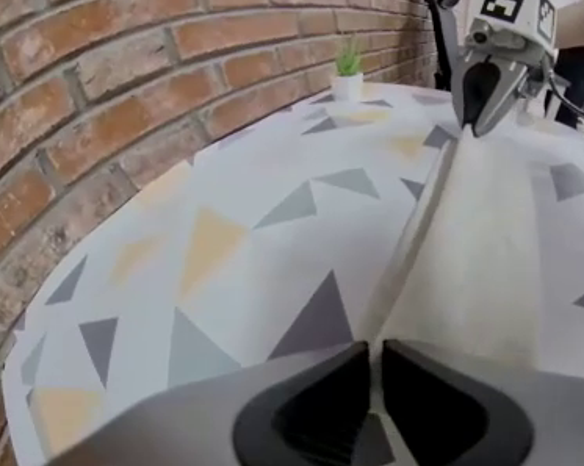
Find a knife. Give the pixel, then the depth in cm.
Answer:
I don't see a knife.
